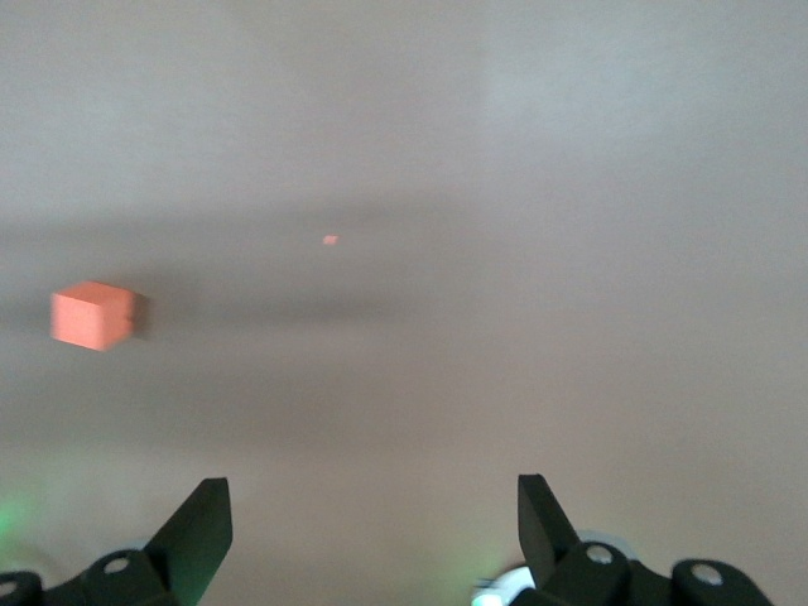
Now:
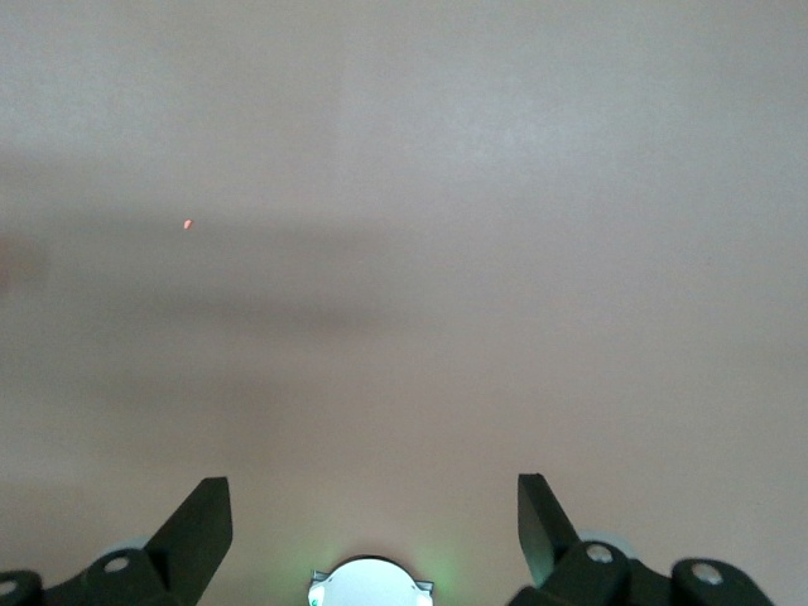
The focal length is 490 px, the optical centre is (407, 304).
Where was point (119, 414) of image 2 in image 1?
[276, 434]
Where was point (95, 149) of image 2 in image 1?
[234, 176]
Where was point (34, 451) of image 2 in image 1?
[202, 472]
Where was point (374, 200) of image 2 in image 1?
[526, 192]
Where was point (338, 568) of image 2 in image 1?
[502, 575]
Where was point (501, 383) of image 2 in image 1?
[678, 376]
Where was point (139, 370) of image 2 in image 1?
[292, 391]
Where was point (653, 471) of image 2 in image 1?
out of view
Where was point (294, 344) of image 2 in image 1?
[447, 352]
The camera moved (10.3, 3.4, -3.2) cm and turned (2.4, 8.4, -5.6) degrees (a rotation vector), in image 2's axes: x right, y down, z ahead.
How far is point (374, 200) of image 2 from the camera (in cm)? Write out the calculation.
Match in image 1: (526, 192)
Lens distortion: small
Without the rotation = (526, 192) rotated by (-2.4, -8.4, 5.6) degrees = (460, 224)
Disparity in x = 460 - 374 = 86 px
Pixels from centre = 460 - 407 = 53 px
Depth = (focal length * move right - pixels from centre * move ahead) / disparity = (490 * 10.3 - 53 * (-3.2)) / 86 = (5047 - (-169.6)) / 86 = 5216.6 / 86 = 60.7 cm
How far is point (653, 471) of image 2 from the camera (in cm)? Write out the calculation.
Match in image 1: out of view, so can't triangulate
Depth by eye ~ 69.3 cm
